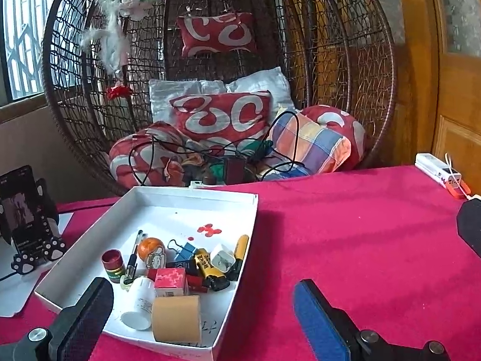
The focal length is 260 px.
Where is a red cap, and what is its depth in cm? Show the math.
Position in the image: (113, 264)
Endpoints: (109, 250), (119, 282)
Apparent span = √((119 - 109)² + (282 - 250)²) = 34 px
True span ≈ 4.6 cm
Distance = focal length · true span / apparent span = 260 · 4.6 / 34 = 35.2 cm
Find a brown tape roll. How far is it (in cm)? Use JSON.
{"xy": [177, 319], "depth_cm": 24.5}
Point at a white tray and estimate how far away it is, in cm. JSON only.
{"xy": [189, 203], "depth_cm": 49.5}
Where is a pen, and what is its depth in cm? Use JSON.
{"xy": [134, 255], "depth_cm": 36.3}
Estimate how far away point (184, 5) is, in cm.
81.2
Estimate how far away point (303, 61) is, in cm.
84.7
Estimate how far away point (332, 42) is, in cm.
72.6
